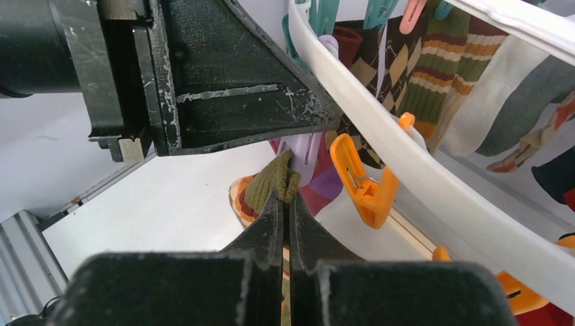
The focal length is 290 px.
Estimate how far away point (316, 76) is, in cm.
14.0
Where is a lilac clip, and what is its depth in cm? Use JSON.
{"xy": [302, 142], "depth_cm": 15.2}
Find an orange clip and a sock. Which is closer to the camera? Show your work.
Orange clip: pixel (372, 195), depth ~ 14.0 cm
Sock: pixel (540, 137), depth ~ 41.3 cm
Compare the depths: 14.0 < 41.3
Answer: orange clip
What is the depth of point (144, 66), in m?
0.096
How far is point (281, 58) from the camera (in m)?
0.123
